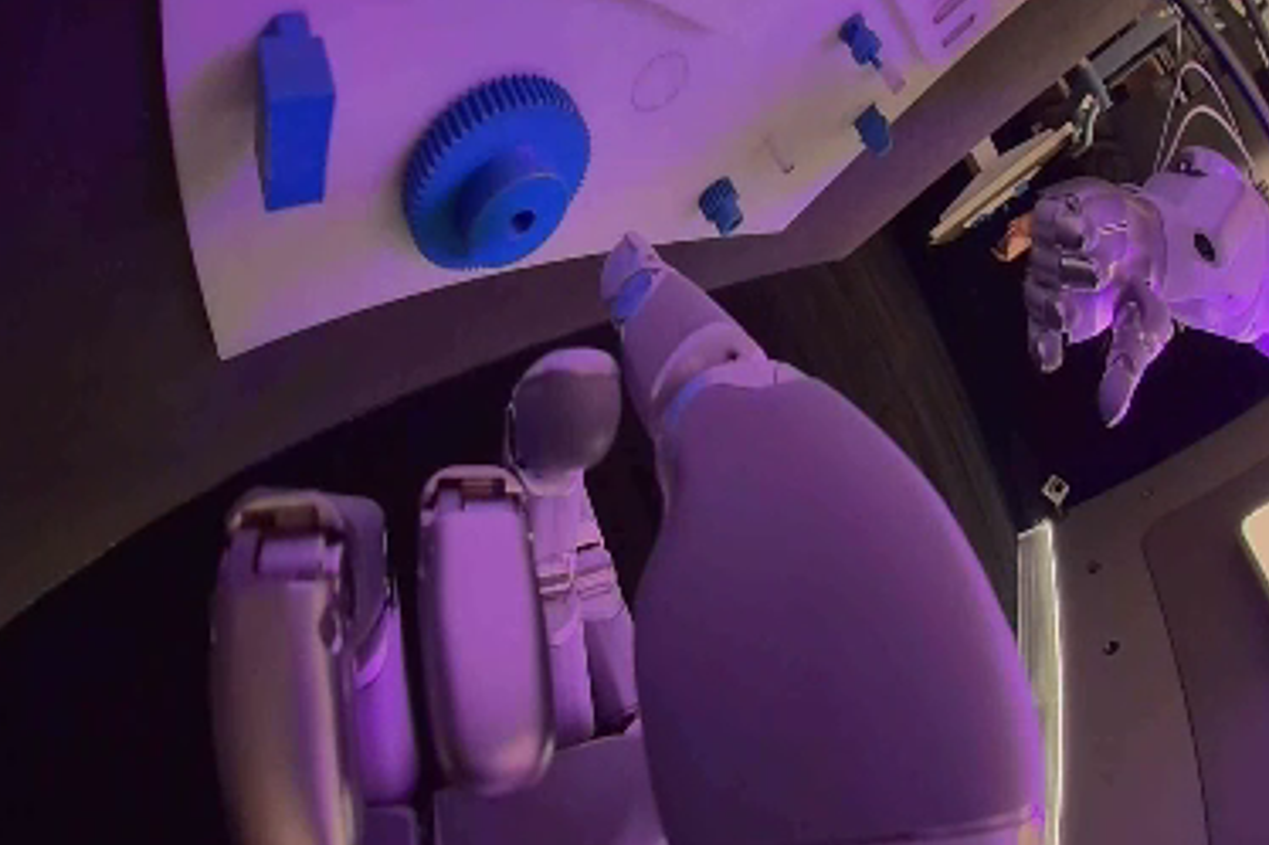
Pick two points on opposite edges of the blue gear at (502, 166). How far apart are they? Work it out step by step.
Physical span ~ 5.5 cm
Edges: (422, 247), (571, 99)
Span in the image = sqrt((571 - 422)**2 + (247 - 99)**2) = 210 px
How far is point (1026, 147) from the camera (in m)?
1.07
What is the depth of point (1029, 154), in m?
1.06
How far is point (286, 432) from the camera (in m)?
0.17
